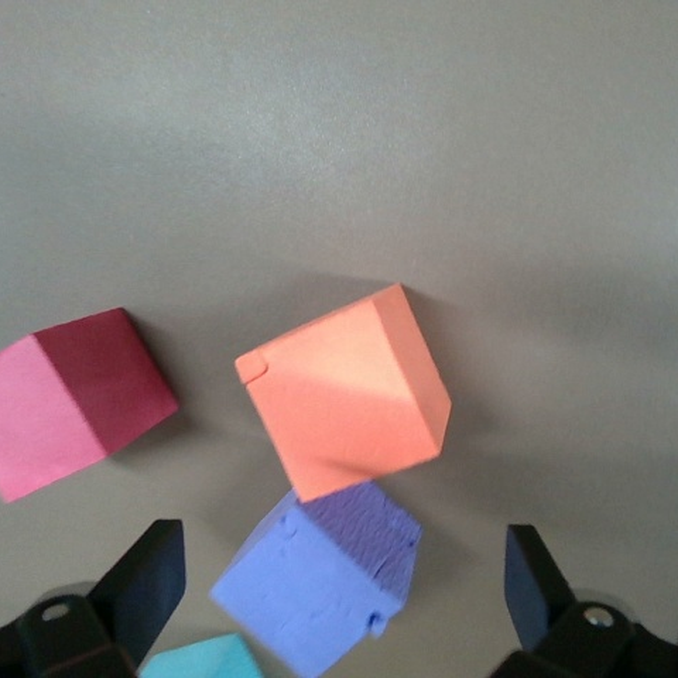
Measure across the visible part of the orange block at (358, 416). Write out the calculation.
Real size ≈ 6.2 cm
Opposite edges: (316, 321), (384, 473)
Apparent size = √((384 - 316)² + (473 - 321)²) = 167 px
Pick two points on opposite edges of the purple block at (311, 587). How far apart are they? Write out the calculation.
Real size ≈ 8.3 cm
Opposite edges: (262, 643), (388, 500)
Apparent size = √((388 - 262)² + (643 - 500)²) = 191 px
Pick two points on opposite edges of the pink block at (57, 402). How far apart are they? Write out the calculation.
Real size ≈ 5.7 cm
Opposite edges: (22, 340), (92, 463)
Apparent size = √((92 - 22)² + (463 - 340)²) = 142 px
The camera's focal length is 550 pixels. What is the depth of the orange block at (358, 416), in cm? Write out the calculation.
Depth = focal length · real size / apparent size = 550 · 6.2 / 167 = 20.4 cm
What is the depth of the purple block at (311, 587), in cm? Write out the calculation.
Depth = focal length · real size / apparent size = 550 · 8.3 / 191 = 23.9 cm
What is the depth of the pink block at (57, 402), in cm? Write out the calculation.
Depth = focal length · real size / apparent size = 550 · 5.7 / 142 = 22.1 cm
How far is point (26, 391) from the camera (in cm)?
22.4
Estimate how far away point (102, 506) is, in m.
0.30
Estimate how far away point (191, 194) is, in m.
0.25
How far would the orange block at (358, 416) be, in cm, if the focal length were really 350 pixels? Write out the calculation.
Depth = focal length · real size / apparent size = 350 · 6.2 / 167 = 13.0 cm
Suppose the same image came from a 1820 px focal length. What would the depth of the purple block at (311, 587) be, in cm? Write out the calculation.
Depth = focal length · real size / apparent size = 1820 · 8.3 / 191 = 79.1 cm
